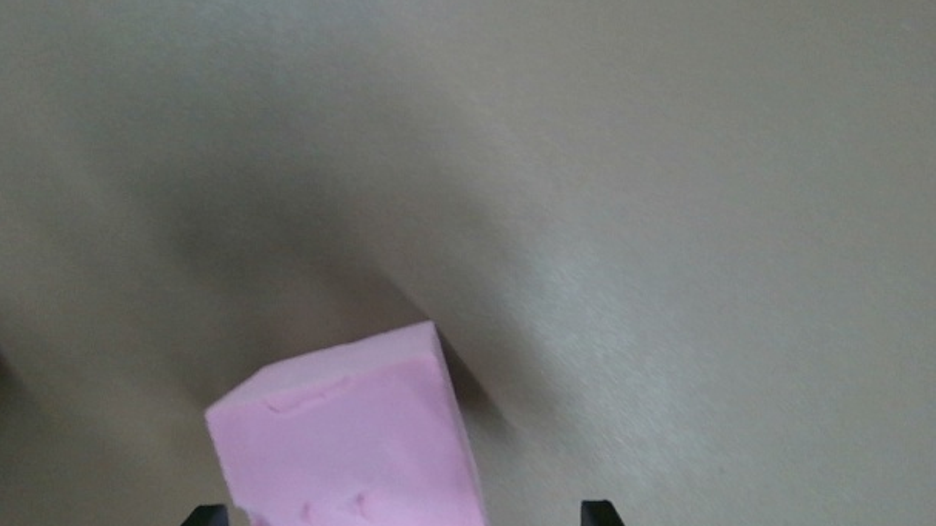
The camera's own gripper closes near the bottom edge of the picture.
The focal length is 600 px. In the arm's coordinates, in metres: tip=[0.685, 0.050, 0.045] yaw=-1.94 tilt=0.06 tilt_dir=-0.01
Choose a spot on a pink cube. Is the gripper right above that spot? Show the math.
Pink cube: pixel (360, 483)
Going straight down, the gripper lands at: (407, 509)
Offset right in the image ≈ -0.010 m
Offset up in the image ≈ 0.014 m
Image right, in the arm's axes = (cos(yaw), sin(yaw)) = (cos(-1.94), sin(-1.94)) = (-0.361, -0.933)
Image up, in the arm's axes = (-sin(yaw), cos(yaw)) = (0.933, -0.361)
Move = offset right × image right + offset up × image up = -0.010 × (-0.361, -0.933) + 0.014 × (0.933, -0.361) = (0.017, 0.004) m
Target = tip + move = (0.685, 0.050) + (0.017, 0.004) = (0.702, 0.054) m
Distance to move = √(0.017² + 0.004²) = 0.017 m
Lined up (within 0.02 m)? 0.017 < 0.02, so yes
